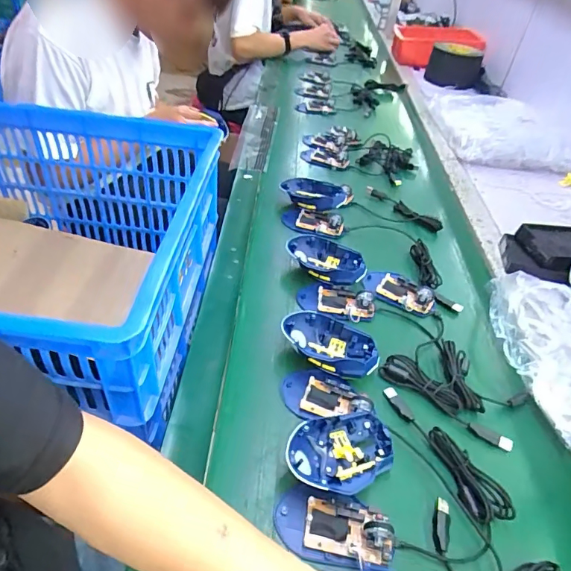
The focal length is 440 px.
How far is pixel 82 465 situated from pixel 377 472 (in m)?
0.284

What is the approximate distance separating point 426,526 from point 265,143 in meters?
0.806

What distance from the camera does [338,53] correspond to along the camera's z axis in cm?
152.6

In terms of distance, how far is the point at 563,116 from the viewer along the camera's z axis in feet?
3.411

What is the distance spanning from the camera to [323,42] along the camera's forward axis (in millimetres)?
1545

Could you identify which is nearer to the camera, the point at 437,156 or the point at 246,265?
the point at 246,265

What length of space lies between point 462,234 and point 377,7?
1.885 meters

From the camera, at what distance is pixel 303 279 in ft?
2.211

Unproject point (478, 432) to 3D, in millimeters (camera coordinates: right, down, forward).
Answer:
(216, 166, 504)

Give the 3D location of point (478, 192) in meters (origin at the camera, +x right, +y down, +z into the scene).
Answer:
(0.395, -0.189, 0.942)

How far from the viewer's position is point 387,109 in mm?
1292

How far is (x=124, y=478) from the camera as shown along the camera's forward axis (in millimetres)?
278

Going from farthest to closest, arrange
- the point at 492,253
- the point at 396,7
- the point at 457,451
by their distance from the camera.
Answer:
the point at 396,7, the point at 492,253, the point at 457,451

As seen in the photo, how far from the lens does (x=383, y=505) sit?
1.418 ft

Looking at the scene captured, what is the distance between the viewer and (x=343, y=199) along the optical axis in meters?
0.784

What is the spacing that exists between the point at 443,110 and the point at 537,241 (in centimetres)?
60.4

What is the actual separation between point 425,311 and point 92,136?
60.2cm

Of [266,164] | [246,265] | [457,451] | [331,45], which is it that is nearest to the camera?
[457,451]

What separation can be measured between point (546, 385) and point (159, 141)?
0.648 metres

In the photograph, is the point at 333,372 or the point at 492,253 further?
the point at 492,253

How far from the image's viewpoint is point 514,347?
0.567 m

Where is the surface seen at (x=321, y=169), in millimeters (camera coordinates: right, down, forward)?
(76, -248, 964)

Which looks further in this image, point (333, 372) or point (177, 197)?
point (177, 197)
